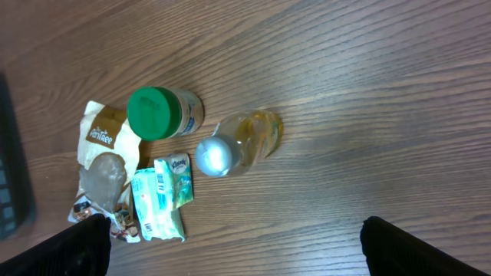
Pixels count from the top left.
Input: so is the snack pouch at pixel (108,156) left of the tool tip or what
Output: Yes.
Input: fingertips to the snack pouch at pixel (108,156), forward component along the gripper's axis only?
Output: About 10.7 inches.
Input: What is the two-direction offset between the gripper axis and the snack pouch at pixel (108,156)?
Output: Left: 8.5 inches; down: 4.8 inches.
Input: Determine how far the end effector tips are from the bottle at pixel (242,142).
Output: About 4.5 inches.
